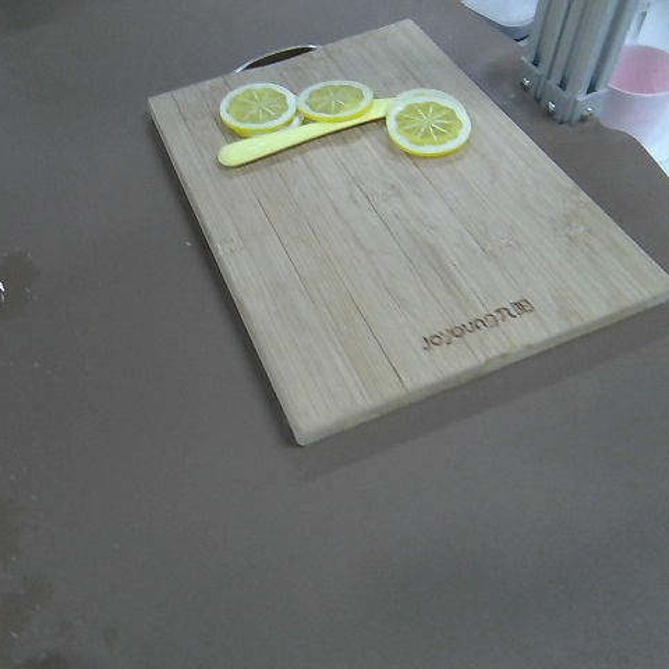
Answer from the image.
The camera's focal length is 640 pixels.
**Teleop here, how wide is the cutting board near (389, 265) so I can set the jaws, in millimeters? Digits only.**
239

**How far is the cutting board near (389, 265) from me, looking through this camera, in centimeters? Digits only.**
40.1

